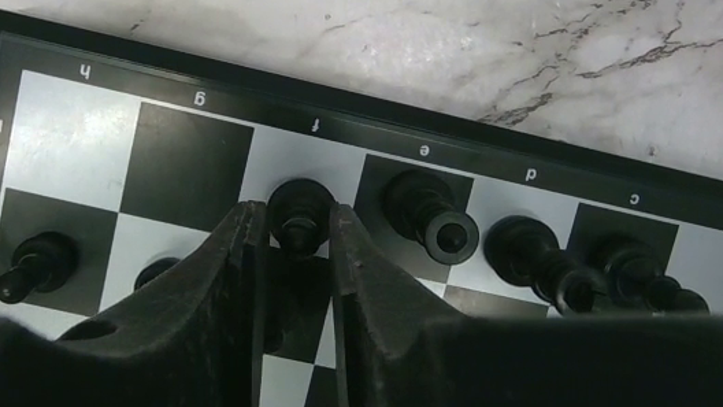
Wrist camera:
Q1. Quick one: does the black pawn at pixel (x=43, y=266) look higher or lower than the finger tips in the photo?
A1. lower

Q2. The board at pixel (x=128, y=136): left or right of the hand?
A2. left

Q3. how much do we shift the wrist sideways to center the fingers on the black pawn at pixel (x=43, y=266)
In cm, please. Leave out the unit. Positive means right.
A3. -6.8

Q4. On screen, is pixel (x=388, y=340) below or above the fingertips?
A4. below

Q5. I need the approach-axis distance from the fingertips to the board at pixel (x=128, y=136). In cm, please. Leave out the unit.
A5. 2.4

